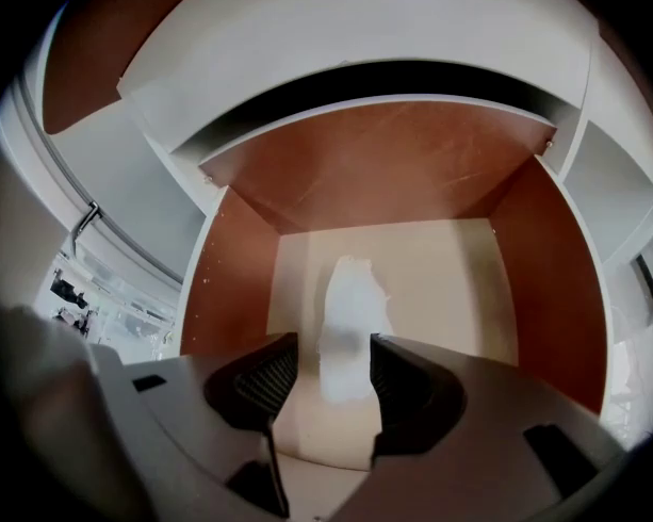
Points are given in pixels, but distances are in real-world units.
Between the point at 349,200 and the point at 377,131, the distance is 6.8 cm.
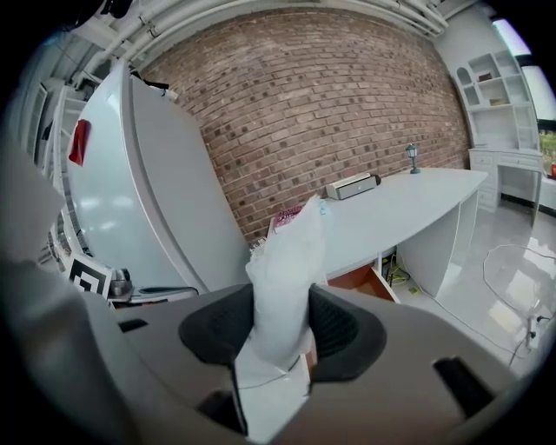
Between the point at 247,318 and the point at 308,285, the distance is 5.0 cm.
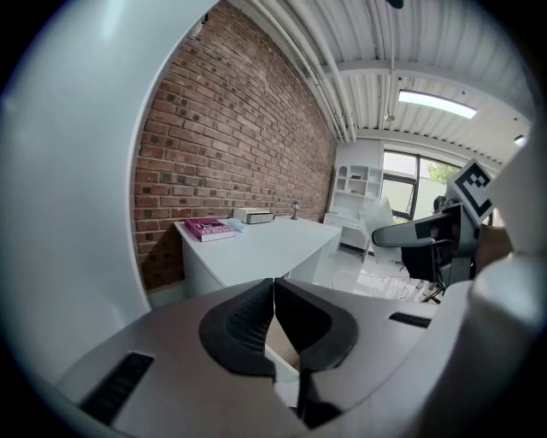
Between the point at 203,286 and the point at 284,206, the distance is 116.0 cm.
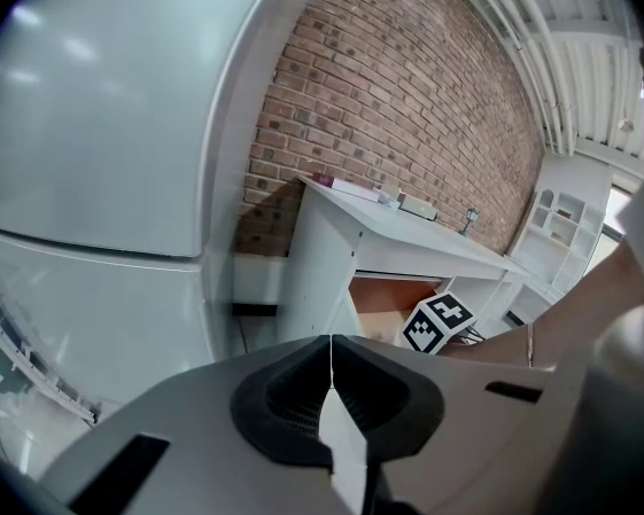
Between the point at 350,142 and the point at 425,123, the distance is 45.6 cm.
